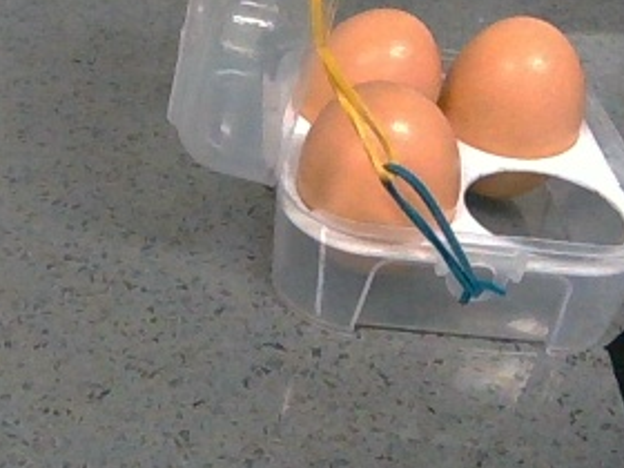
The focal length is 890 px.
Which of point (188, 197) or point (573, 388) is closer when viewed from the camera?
point (573, 388)

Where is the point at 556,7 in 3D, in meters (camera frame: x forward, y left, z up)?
(0.442, -0.117, 0.110)

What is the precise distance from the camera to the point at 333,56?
25.4 cm

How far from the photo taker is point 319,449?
0.211 meters

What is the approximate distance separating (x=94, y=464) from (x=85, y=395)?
0.064ft

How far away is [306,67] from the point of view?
0.228 meters

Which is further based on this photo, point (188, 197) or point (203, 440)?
point (188, 197)

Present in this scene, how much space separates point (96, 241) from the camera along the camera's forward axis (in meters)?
0.255

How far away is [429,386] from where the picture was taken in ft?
0.761

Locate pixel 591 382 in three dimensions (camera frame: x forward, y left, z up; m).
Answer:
(0.243, -0.070, -0.037)

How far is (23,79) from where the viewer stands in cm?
32.2

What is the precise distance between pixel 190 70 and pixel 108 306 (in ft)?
0.219

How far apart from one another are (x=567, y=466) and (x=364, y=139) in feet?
0.289

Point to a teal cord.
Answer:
(433, 230)

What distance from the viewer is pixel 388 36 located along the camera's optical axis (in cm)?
25.7

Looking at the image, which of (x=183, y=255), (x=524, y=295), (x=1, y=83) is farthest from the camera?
(x=1, y=83)

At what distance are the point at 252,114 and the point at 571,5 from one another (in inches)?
10.73

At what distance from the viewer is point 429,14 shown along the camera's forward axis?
41.8cm
